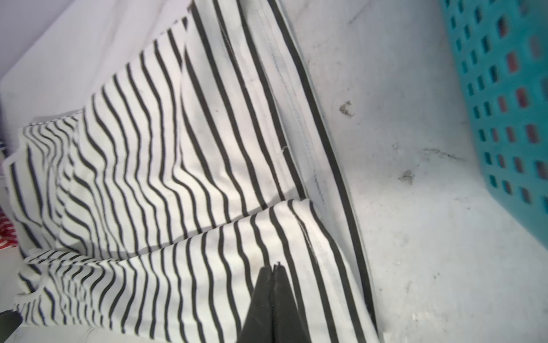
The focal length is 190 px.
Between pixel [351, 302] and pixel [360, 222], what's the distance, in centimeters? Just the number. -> 5.5
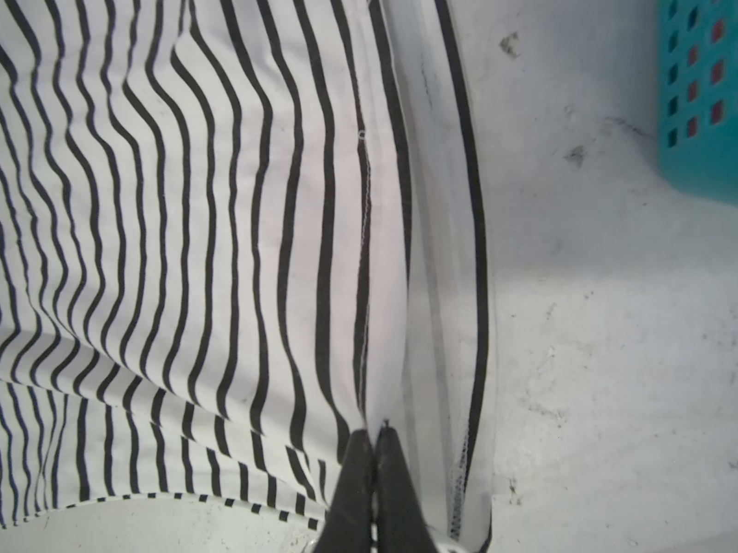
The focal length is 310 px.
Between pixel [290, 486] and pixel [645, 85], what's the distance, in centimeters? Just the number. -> 25.8
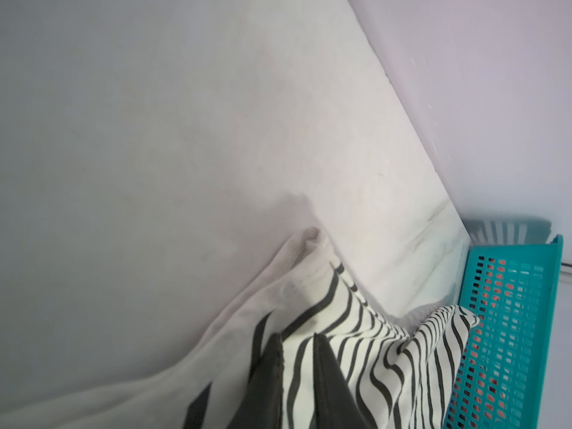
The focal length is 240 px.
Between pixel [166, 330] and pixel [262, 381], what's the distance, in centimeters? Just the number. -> 3.1
